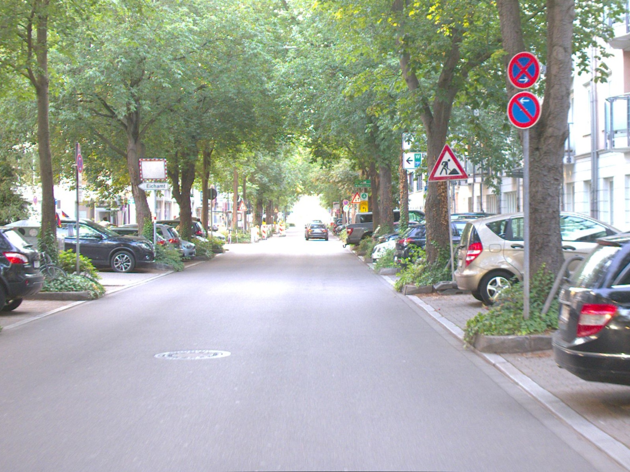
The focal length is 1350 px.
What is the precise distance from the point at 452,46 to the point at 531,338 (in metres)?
13.5

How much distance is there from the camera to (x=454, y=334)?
680 inches

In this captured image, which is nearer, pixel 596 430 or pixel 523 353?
pixel 596 430

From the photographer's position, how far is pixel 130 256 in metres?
42.4

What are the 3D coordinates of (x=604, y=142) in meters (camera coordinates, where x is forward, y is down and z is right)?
(40.89, -2.82, 8.81)

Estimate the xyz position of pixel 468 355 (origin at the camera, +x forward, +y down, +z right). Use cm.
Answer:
(1458, 129, 166)

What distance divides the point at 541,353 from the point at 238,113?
41.5 meters

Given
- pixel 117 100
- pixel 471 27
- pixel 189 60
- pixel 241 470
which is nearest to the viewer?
pixel 241 470

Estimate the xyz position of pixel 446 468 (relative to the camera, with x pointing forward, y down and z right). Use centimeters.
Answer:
(794, 136, 78)

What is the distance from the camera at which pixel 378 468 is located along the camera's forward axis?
7945mm

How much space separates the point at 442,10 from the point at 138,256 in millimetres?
18797

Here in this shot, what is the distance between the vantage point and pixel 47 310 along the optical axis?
2253 cm

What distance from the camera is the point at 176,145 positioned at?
164 ft

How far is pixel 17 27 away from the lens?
81.0 feet

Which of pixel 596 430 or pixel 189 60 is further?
pixel 189 60

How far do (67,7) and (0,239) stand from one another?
8.01m

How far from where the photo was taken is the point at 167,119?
148 feet

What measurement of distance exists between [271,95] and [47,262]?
27.9 m

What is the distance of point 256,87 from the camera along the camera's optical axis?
2120 inches

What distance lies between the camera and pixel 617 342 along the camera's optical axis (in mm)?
10144

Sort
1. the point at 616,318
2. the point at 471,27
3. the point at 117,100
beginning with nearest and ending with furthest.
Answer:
the point at 616,318 → the point at 471,27 → the point at 117,100

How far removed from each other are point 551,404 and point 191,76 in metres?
33.9

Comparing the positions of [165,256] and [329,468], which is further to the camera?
[165,256]
